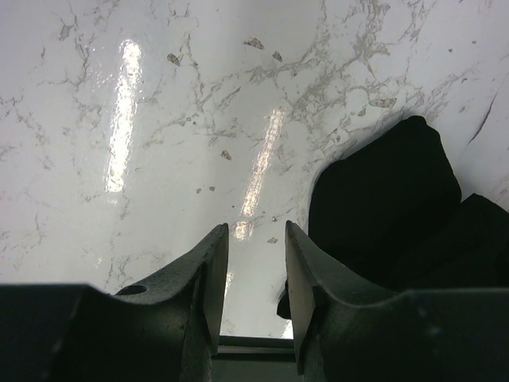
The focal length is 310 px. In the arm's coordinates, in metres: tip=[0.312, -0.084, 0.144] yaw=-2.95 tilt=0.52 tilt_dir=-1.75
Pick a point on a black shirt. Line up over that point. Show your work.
Black shirt: pixel (390, 207)
Going straight down, the gripper lands at: (226, 154)
Offset right in the image: about 0.152 m
Offset up in the image: about -0.055 m
Image right, in the arm's axes = (cos(yaw), sin(yaw)) = (cos(-2.95), sin(-2.95)) = (-0.982, -0.190)
Image up, in the arm's axes = (-sin(yaw), cos(yaw)) = (0.190, -0.982)
Move = offset right * image right + offset up * image up = 0.152 * (-0.982, -0.190) + (-0.055) * (0.190, -0.982) = (-0.160, 0.025) m
New position = tip + move = (0.312, -0.084) + (-0.160, 0.025) = (0.152, -0.059) m
Distance to move = sqrt((-0.160)^2 + 0.025^2) = 0.162 m
Lined up before moving (within 0.02 m)? 0.162 >= 0.02, so no
